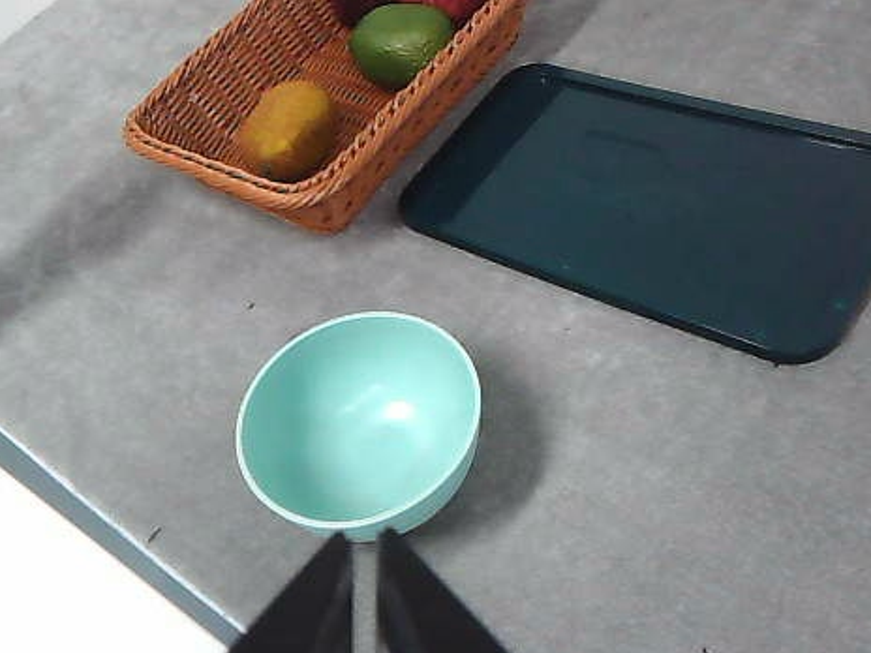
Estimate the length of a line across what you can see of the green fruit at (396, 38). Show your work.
Real size ≈ 6.2 cm
Opposite edges: (362, 73), (430, 5)
Size in pixels = √((430 − 362)² + (73 − 5)²) = 96 px
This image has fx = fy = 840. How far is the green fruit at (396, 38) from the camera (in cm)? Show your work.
Distance from the camera = focal length × real size ÷ size in pixels = 840 × 6.2 ÷ 96 = 54.2 cm
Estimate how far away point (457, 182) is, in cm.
54.6
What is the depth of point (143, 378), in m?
0.521
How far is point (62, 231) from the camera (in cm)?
63.0
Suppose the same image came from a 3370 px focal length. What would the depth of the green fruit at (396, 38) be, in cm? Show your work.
Distance from the camera = focal length × real size ÷ size in pixels = 3370 × 6.2 ÷ 96 = 217.6 cm
